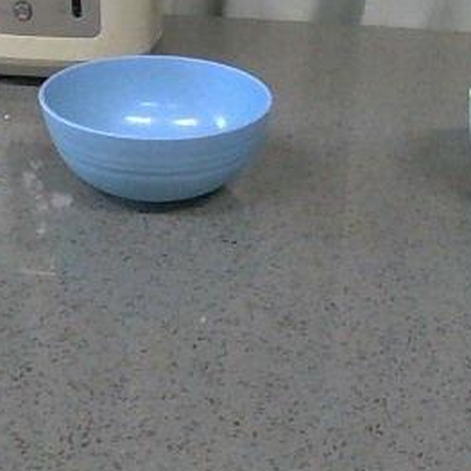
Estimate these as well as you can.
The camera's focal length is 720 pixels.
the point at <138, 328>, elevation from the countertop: 0.0 centimetres
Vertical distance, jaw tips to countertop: 12.3 centimetres
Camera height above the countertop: 19.5 centimetres
